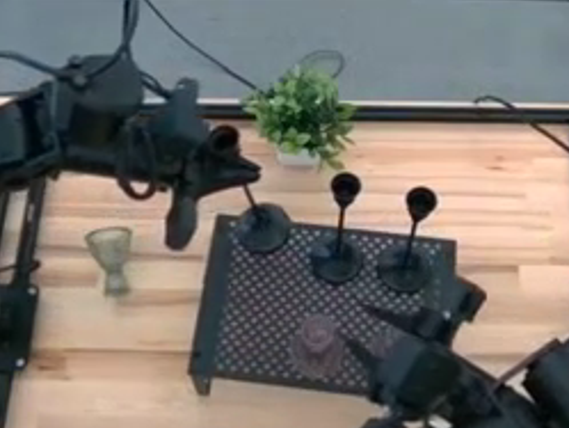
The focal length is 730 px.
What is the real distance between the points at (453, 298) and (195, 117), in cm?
28.9
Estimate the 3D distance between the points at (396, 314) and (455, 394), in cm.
9.9
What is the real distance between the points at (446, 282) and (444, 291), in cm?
0.8
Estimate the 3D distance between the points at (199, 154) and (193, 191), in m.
0.053
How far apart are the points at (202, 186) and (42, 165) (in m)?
0.153
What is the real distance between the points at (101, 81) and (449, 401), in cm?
40.9
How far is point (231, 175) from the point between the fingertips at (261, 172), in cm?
4.2
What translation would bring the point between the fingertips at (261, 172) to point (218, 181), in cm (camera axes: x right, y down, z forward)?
-4.5, 1.1, -1.7
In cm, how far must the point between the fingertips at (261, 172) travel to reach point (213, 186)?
5.4
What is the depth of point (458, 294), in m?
0.646
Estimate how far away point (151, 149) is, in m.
0.695
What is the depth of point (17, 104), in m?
0.686
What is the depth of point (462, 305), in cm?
64.7
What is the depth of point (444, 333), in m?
0.667
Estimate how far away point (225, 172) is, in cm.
74.9
